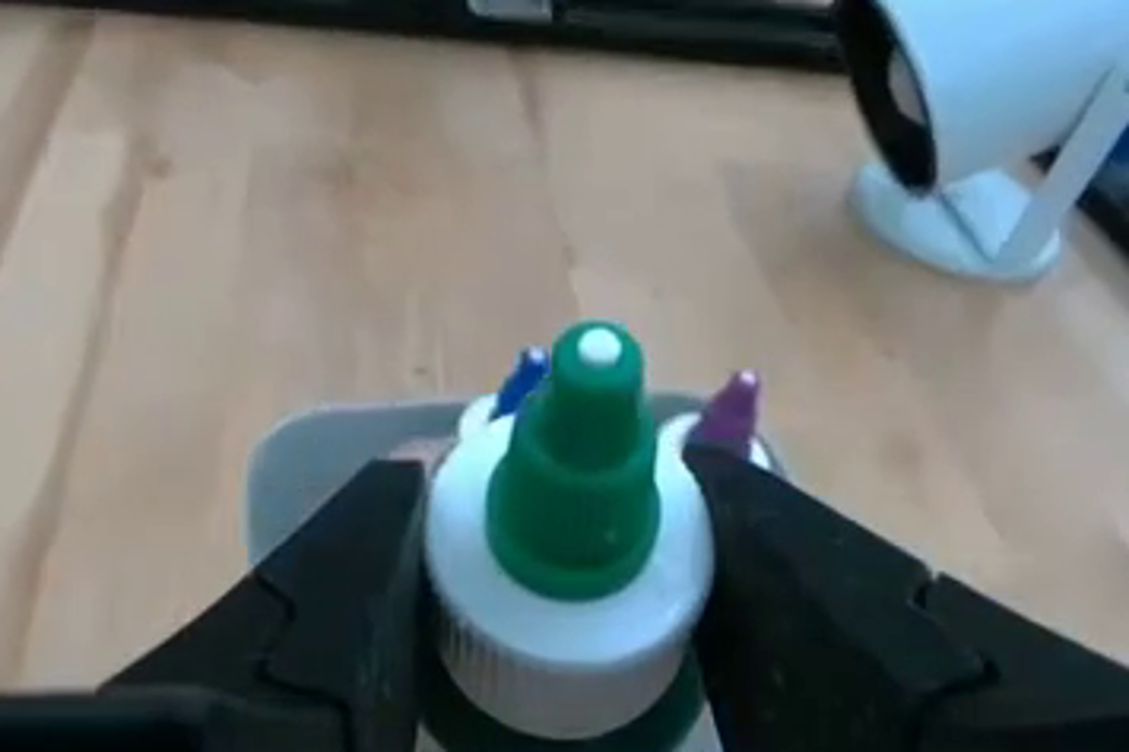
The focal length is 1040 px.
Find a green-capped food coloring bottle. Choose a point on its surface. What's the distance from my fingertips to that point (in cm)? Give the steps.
Where the fingertips would meet: pixel (555, 487), depth ≈ 10.9 cm
Green-capped food coloring bottle: pixel (569, 566), depth ≈ 8.6 cm
Forward = object depth − fingertip depth = 8.6 − 10.9 = -2.3 cm
Right of the fingertips ≈ -0.1 cm
Down from the fingertips ≈ 0.3 cm
Distance = √(forward² + right² + down²) = √((-2.3)² + (-0.1)² + 0.3²) = 2.3 cm
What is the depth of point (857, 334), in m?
0.45
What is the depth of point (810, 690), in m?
0.08
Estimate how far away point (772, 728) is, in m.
0.08
